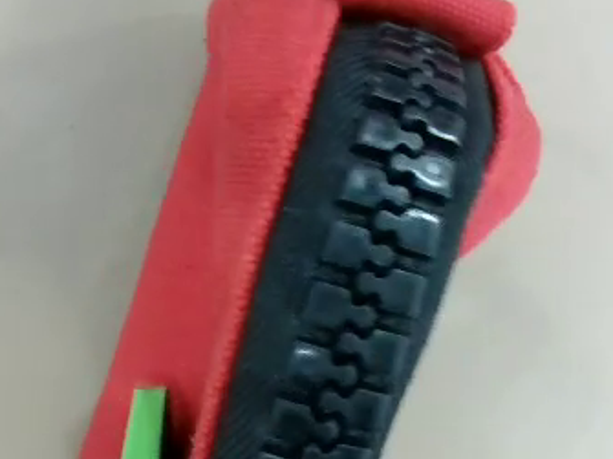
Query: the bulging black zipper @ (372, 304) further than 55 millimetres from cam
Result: yes
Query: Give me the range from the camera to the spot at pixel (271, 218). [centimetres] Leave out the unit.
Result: 7.9
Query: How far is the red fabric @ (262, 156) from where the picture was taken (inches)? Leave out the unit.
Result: 3.2
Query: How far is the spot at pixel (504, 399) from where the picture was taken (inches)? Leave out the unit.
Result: 8.2
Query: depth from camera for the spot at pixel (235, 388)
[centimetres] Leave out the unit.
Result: 7.9
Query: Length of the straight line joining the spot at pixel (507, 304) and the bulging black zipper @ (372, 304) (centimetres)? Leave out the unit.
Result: 13.7
